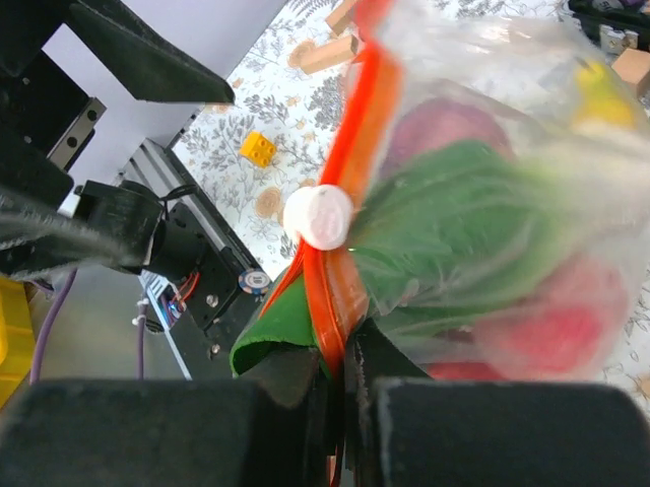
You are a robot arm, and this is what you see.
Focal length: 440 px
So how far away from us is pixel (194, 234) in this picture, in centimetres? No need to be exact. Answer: about 54 cm
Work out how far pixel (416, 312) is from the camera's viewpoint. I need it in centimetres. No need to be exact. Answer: about 14 cm
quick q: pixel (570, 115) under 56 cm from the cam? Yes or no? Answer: yes
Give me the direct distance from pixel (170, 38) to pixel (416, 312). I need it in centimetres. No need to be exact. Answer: about 69 cm
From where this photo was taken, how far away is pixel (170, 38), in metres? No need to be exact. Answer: about 0.68 m
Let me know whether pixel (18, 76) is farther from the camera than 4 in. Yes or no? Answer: yes
